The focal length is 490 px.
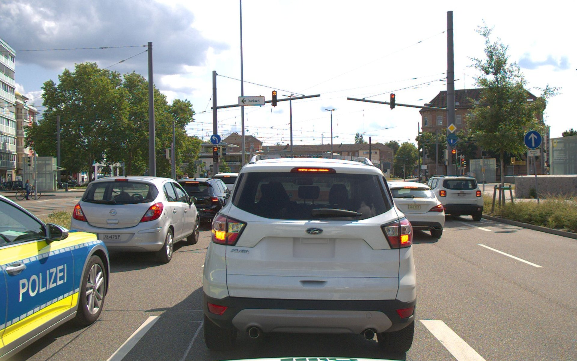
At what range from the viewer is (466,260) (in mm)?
9287

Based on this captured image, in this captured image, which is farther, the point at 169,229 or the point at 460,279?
the point at 169,229

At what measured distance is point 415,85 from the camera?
28.6m

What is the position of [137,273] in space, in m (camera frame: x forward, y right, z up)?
(7.72, -2.47, -1.46)

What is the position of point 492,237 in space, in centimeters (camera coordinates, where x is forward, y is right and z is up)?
(1290, 530, -151)

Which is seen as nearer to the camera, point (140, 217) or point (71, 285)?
point (71, 285)

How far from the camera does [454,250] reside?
10.5 metres

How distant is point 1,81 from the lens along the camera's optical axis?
77161mm

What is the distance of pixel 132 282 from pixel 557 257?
8041 mm

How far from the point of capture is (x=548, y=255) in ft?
32.9

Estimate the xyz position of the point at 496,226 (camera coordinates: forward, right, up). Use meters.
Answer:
(16.00, 6.69, -1.53)

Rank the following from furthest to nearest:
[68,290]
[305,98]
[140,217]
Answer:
[305,98] → [140,217] → [68,290]

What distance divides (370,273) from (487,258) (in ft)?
22.5

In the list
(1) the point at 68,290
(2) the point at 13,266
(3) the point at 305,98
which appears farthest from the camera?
(3) the point at 305,98

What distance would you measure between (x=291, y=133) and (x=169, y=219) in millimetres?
68615

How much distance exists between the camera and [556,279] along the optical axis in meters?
7.61

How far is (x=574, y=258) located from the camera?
9628 mm

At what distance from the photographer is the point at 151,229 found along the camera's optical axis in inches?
322

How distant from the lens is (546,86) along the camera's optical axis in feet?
62.5

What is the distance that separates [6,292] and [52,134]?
84.2 metres

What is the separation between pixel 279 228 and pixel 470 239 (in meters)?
10.0

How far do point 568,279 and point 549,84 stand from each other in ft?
45.8

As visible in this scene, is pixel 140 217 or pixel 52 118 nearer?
pixel 140 217
